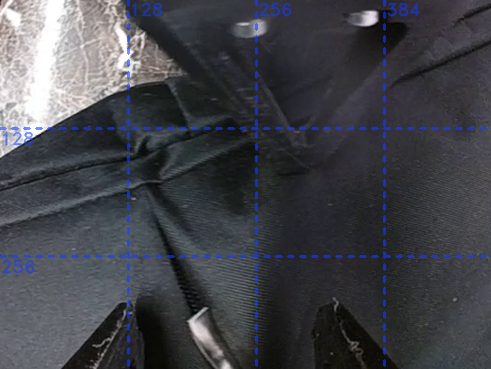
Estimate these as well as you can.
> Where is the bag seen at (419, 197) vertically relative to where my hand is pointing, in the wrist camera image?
Up: 0.9 cm
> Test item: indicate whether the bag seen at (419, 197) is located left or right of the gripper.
Right
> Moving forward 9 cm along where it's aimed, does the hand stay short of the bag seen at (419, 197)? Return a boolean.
False
